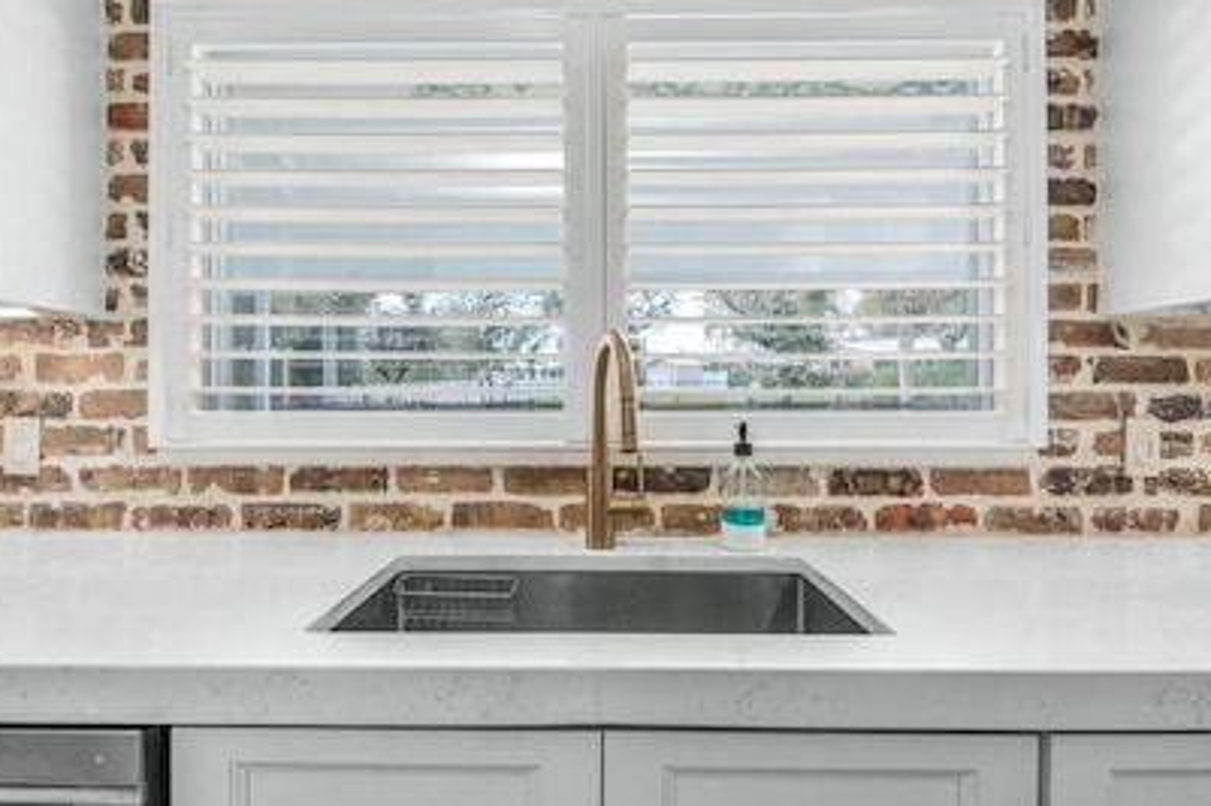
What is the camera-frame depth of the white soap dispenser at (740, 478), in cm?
193.2
